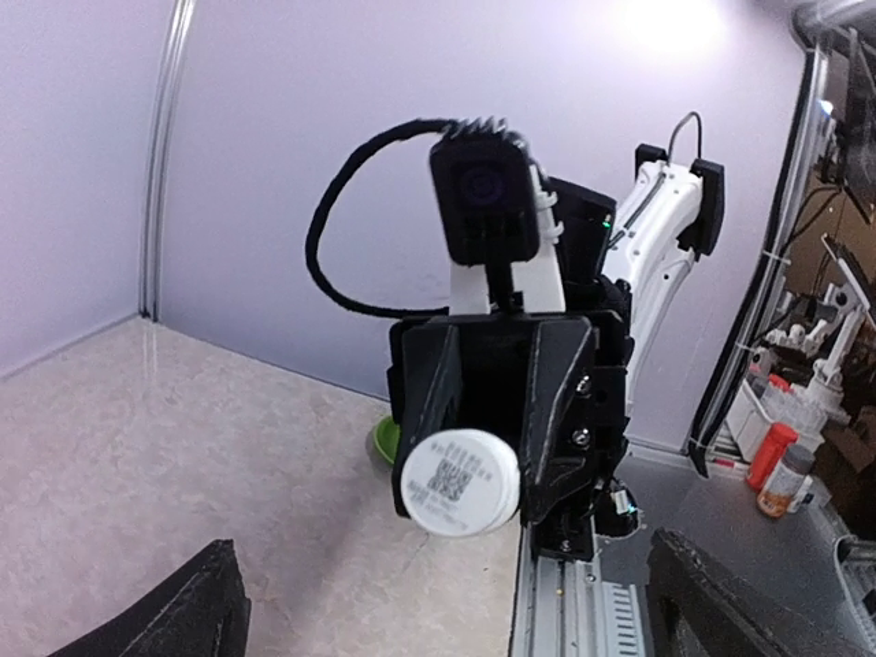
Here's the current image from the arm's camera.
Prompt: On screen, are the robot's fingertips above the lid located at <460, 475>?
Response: No.

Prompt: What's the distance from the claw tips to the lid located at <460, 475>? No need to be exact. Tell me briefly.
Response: From the end effector fingertips to the lid located at <460, 475> it is 0.02 metres.

